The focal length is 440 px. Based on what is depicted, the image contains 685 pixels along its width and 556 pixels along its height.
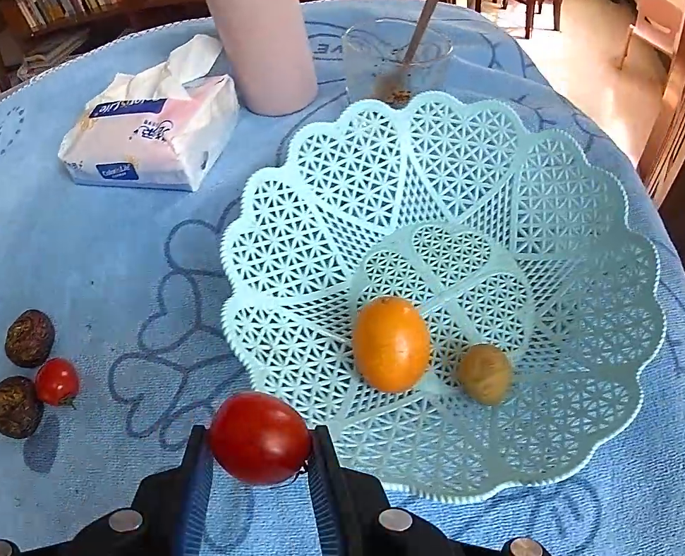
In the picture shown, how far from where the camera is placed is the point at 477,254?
0.244 m

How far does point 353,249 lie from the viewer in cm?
25.3

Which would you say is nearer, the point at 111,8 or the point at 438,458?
the point at 438,458

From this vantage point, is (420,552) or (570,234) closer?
(420,552)

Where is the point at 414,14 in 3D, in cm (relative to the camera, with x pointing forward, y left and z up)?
(38.0, -8.5, 26.7)

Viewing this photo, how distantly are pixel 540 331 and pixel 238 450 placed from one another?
0.179 metres

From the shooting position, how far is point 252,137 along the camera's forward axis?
1.043ft

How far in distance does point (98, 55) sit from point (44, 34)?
163.8 centimetres

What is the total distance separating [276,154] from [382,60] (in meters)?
0.101

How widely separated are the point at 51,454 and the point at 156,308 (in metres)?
0.113

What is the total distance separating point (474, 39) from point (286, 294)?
1.036ft

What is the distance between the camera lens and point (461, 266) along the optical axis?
0.240 metres

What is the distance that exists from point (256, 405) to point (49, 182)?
0.343 metres

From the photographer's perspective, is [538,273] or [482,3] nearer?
[538,273]

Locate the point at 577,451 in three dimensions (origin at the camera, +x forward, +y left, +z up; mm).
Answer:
(146, -98, -64)

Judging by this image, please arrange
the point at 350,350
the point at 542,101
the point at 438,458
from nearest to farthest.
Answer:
the point at 438,458 < the point at 350,350 < the point at 542,101

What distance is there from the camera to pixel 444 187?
0.259m

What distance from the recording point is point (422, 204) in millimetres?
259

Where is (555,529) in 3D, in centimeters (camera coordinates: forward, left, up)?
(16.2, -10.7, -11.1)

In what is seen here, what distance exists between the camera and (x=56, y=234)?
286 mm

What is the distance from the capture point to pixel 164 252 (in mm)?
264

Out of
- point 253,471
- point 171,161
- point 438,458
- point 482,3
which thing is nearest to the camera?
point 253,471

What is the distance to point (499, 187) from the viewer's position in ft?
0.806
